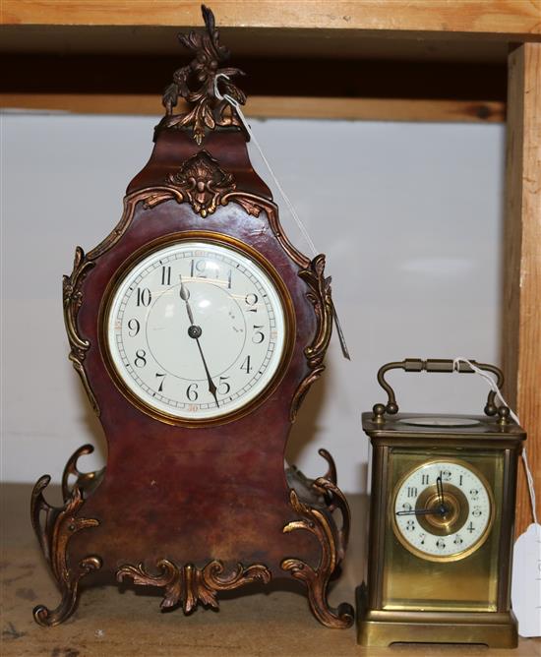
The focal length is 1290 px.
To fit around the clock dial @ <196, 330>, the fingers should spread 4 inches.
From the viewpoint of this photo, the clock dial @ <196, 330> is 25 inches away.
